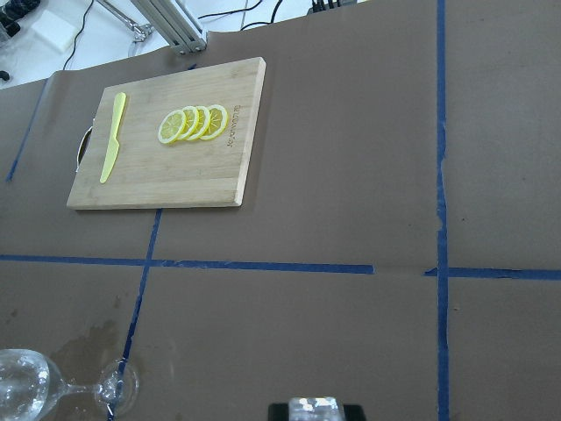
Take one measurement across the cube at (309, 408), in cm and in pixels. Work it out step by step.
True span ≈ 1.9 cm
Edges: (288, 408), (341, 408)
Span in pixels = 341 - 288 = 53 px
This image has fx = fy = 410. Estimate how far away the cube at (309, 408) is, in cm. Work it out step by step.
Depth = focal length * true span / span in pixels = 410 * 1.9 / 53 = 14.7 cm
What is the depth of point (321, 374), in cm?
43.3
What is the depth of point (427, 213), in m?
0.45
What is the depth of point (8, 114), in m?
0.89
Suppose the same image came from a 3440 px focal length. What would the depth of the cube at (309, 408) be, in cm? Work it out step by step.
Depth = focal length * true span / span in pixels = 3440 * 1.9 / 53 = 123.3 cm
